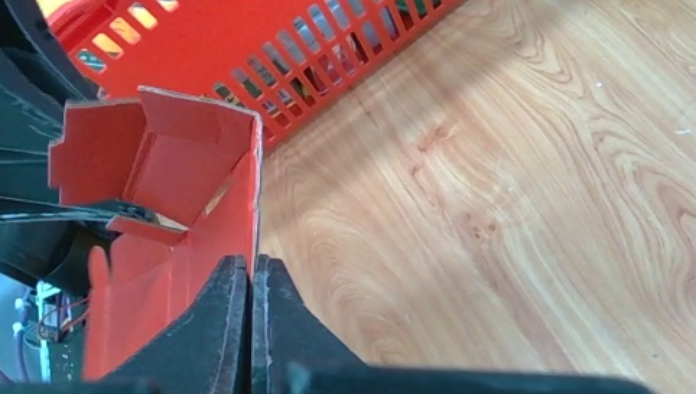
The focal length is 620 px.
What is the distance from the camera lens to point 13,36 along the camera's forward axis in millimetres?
210

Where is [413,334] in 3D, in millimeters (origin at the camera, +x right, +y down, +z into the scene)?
(43, 93, 433)

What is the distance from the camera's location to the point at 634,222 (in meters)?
0.412

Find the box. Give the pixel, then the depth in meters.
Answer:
[162,159], 0.186 meters

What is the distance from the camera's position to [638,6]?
1.590ft

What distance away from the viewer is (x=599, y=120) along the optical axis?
0.454 metres

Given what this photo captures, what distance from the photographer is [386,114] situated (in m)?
0.531

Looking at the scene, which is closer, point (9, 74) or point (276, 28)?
point (9, 74)

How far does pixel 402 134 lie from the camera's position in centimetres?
51.5

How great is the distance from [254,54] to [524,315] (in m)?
0.263

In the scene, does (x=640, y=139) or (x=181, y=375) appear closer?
(x=181, y=375)

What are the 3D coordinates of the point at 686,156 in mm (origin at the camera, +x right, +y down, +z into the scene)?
(207, -25, 421)

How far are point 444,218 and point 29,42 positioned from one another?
32.1cm

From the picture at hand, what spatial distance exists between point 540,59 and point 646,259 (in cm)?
17.3

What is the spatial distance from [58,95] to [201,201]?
75mm

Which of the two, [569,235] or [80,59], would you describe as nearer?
[80,59]

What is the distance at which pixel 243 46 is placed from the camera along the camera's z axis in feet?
1.488

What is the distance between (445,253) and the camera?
1.483ft
